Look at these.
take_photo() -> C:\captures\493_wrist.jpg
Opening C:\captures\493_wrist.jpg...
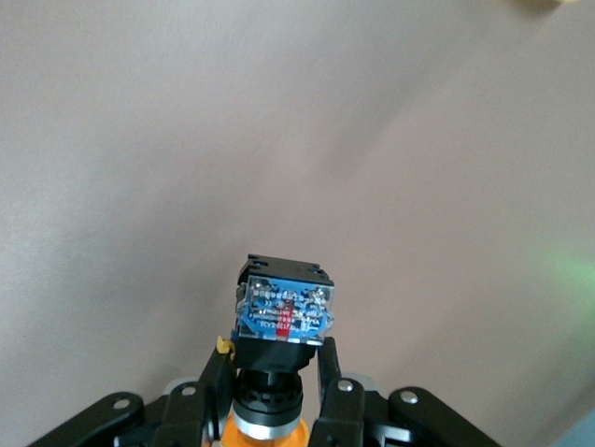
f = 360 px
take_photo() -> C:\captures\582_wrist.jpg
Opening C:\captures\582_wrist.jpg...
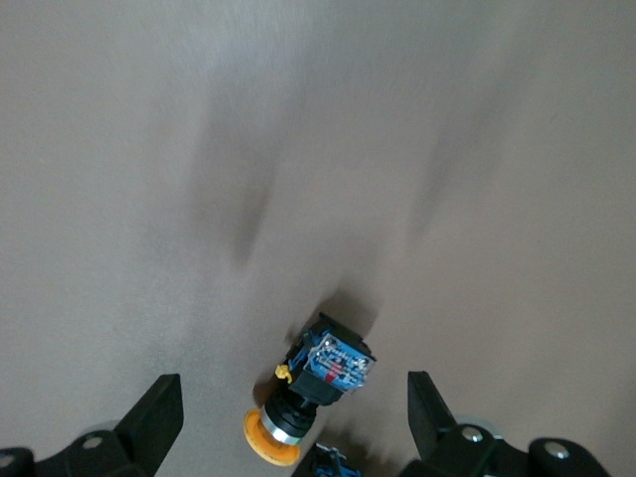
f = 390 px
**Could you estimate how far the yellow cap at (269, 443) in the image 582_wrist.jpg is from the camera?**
20.4 cm

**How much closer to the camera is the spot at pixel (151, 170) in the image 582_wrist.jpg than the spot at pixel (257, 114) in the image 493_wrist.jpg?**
9.0 cm

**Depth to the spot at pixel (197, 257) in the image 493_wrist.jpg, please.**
31.5 cm

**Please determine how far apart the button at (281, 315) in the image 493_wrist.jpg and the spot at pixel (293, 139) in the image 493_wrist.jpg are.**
19.1 cm

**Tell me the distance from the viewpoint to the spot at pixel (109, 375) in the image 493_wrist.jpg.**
33.9 cm

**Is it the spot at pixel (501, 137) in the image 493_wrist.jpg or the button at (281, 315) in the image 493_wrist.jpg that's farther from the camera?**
the spot at pixel (501, 137) in the image 493_wrist.jpg

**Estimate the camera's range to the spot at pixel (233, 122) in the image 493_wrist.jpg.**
27.8 cm

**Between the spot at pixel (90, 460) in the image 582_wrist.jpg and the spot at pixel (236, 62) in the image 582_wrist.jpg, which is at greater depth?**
the spot at pixel (236, 62) in the image 582_wrist.jpg

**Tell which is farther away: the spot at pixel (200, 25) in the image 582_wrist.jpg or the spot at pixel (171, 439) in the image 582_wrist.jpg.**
the spot at pixel (200, 25) in the image 582_wrist.jpg

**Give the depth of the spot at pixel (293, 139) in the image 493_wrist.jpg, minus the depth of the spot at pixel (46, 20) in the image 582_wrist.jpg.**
12.6 cm

